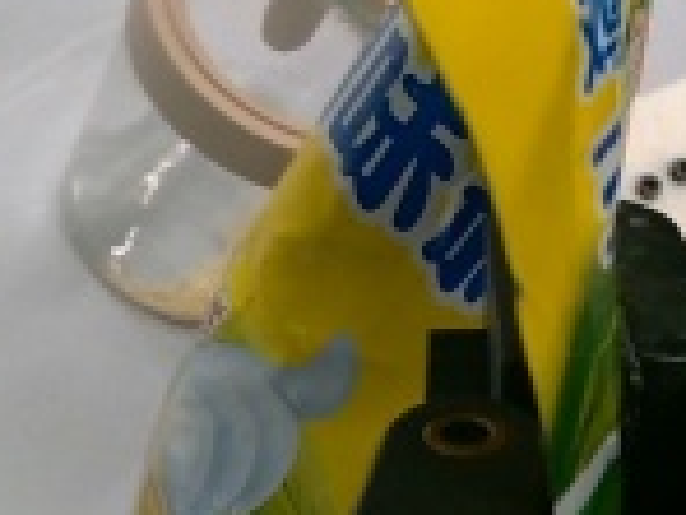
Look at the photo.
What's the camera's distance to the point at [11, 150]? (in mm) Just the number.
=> 309
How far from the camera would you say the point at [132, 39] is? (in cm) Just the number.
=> 24.4
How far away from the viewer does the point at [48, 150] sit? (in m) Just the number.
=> 0.314
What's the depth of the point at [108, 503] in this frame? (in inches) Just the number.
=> 10.6
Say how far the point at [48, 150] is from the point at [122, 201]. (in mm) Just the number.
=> 26
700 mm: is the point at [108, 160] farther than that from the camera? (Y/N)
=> N
